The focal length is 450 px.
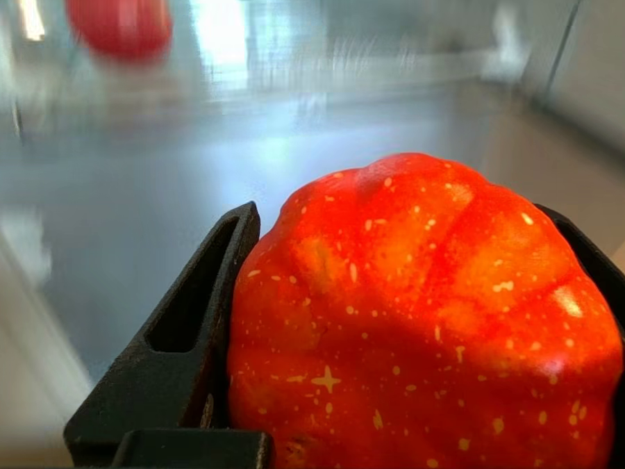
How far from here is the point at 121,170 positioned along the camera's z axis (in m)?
0.508

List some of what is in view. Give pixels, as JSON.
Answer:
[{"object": "orange-red tomato", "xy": [425, 314]}]

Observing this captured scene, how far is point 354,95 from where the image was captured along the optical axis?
527 mm

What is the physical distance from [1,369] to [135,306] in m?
0.293

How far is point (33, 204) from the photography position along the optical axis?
0.507 metres

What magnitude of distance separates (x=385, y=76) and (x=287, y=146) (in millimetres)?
141

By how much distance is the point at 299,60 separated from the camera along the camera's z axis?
48.7 cm

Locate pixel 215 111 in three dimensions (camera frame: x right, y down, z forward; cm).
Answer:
(-10.4, -13.3, 49.5)

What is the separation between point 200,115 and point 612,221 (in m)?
0.909

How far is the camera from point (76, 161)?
0.491 m

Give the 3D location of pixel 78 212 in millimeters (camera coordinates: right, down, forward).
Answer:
(-260, -24, 526)

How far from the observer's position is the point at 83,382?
803mm

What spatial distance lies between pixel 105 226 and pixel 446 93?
1.448ft

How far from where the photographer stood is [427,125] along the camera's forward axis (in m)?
0.573

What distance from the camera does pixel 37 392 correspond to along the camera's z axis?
793 mm
